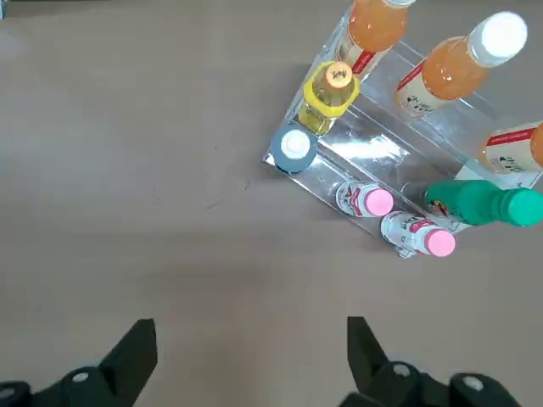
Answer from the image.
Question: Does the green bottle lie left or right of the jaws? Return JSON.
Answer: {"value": "right"}

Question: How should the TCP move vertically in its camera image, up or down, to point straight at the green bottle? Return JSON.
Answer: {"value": "up"}

